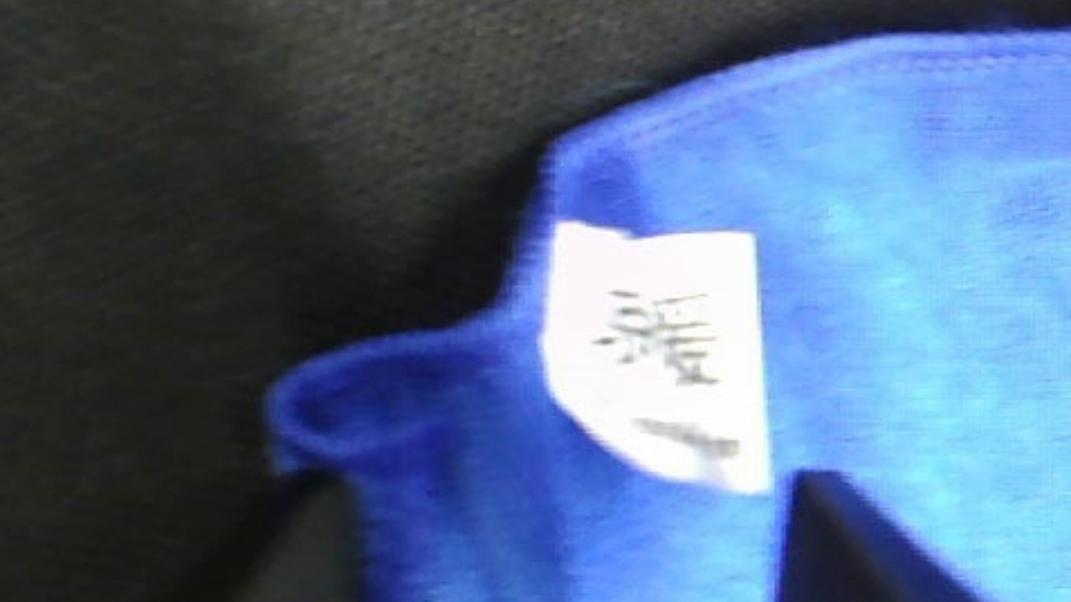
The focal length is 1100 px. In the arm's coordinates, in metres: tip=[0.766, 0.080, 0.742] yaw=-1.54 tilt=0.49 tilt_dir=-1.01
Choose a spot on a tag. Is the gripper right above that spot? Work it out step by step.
Tag: at (663, 356)
Spot straight below the gripper: (562, 552)
Offset right in the picture ≈ 0.014 m
Offset up in the picture ≈ 0.020 m
Picture right, in the arm's axes = (cos(yaw), sin(yaw)) = (cos(-1.54), sin(-1.54)) = (0.031, -1.000)
Picture up, in the arm's axes = (-sin(yaw), cos(yaw)) = (1.000, 0.031)
Move = offset right * picture right + offset up * picture up = 0.014 * (0.031, -1.000) + 0.020 * (1.000, 0.031) = (0.020, -0.013) m
New position = tip + move = (0.766, 0.080) + (0.020, -0.013) = (0.786, 0.067) m
Length of the move = sqrt(0.020^2 + (-0.013)^2) = 0.024 m
Lined up (within 0.02 m)? 0.024 >= 0.02, so no
